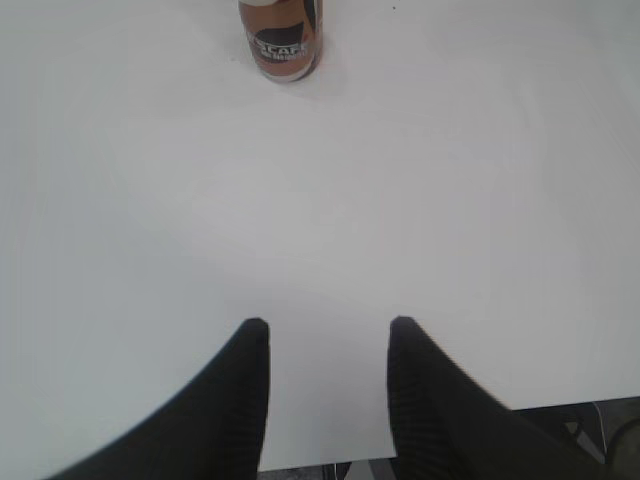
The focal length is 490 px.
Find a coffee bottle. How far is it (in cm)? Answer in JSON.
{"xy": [283, 29], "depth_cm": 32.1}
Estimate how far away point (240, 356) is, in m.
0.097
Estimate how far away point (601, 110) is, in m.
0.398
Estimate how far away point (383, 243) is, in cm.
38.5
